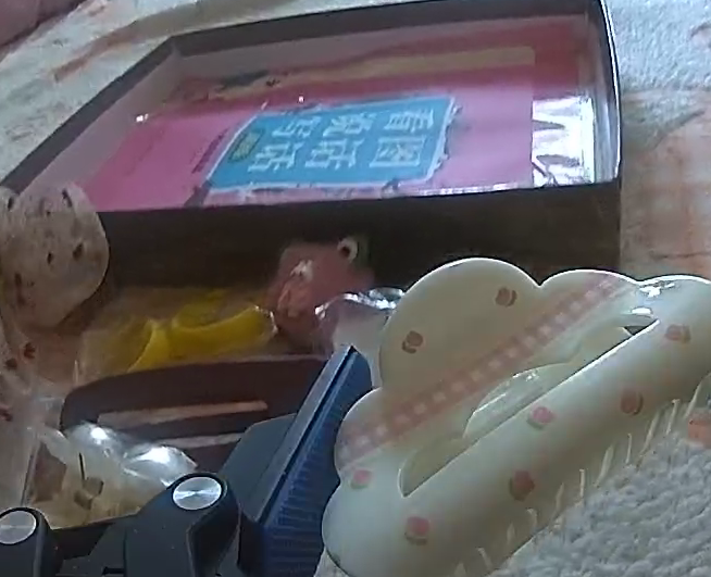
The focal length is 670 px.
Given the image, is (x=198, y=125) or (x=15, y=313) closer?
(x=15, y=313)

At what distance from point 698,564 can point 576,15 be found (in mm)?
334

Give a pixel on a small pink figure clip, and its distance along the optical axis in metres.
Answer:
(316, 276), 0.217 metres

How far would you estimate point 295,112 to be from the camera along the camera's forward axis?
0.38 meters

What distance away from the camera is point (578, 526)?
147mm

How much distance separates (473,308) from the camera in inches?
4.26

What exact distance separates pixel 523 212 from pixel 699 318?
0.380 feet

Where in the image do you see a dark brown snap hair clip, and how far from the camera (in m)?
(190, 396), 0.189 m

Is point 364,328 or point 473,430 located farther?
point 364,328

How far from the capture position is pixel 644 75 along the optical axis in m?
0.33

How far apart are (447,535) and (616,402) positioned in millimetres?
32

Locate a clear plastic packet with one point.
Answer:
(115,466)

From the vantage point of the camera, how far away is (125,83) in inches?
16.25

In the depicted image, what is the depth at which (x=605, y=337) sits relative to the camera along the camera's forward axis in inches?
3.96

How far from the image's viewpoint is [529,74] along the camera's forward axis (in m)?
0.36

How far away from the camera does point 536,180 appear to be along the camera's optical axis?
10.74 inches

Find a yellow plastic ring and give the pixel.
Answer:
(202,336)

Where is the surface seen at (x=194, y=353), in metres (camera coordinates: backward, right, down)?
(-0.220, -0.055, 0.022)

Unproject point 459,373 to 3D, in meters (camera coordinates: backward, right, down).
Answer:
(-0.104, 0.016, 0.013)

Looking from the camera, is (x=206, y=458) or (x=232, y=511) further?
(x=206, y=458)

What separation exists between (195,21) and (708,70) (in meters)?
0.49
